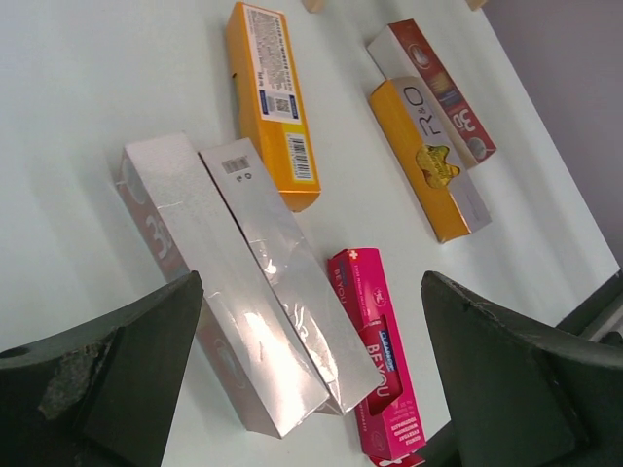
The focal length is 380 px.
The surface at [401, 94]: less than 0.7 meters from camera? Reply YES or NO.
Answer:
YES
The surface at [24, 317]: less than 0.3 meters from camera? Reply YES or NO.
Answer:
YES
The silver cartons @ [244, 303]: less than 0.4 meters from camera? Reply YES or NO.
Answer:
YES
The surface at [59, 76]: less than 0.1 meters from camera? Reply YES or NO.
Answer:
NO
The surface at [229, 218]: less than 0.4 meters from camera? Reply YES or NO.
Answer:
YES
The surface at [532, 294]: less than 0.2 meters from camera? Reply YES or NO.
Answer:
NO
